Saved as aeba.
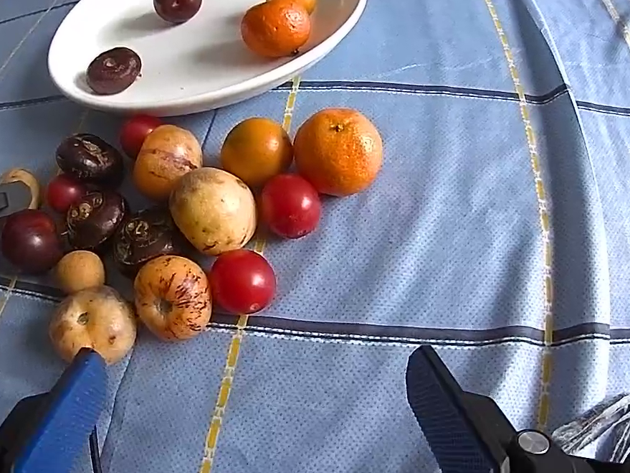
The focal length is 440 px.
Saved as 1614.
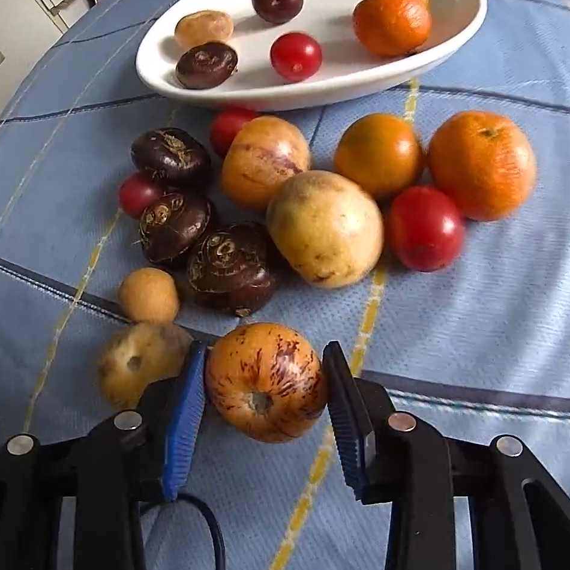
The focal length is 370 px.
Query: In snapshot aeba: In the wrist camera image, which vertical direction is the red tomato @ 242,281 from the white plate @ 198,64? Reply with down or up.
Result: down
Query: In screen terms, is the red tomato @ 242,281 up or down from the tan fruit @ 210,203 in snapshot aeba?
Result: down
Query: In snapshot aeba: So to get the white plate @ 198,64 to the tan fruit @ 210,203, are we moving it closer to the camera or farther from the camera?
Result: closer
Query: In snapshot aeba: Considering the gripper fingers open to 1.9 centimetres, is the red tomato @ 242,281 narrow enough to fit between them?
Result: no
